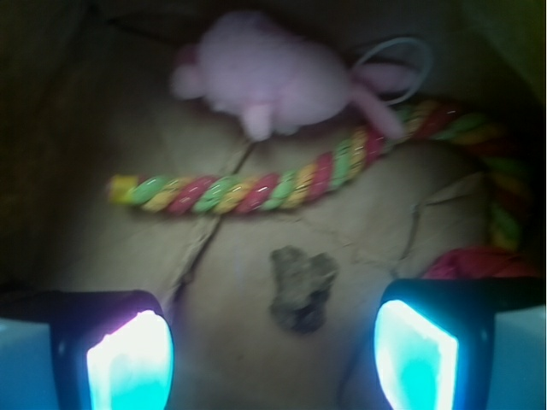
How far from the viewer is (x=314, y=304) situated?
12.2 cm

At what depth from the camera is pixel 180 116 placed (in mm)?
151

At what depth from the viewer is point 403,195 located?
0.146m

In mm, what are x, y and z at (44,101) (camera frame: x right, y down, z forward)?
(-113, -56, 138)

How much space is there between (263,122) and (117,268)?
110 millimetres

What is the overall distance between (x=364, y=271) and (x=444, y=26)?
11.6 cm

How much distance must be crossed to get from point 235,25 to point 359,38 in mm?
53

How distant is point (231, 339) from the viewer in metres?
0.151

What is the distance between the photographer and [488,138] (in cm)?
12.0

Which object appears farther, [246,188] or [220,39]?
[246,188]

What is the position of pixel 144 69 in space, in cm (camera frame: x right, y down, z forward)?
(-6.5, -7.7, 15.2)

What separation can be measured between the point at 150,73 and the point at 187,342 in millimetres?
149

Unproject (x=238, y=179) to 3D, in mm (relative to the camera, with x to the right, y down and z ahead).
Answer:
(-11, -14, 136)

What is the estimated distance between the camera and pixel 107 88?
0.153 metres

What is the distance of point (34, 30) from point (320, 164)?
0.144 m

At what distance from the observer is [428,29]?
0.101 m

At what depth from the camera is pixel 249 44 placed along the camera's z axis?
107 millimetres

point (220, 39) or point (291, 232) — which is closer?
point (220, 39)

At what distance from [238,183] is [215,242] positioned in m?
0.038

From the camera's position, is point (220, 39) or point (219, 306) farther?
point (219, 306)

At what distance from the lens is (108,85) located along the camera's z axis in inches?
6.02
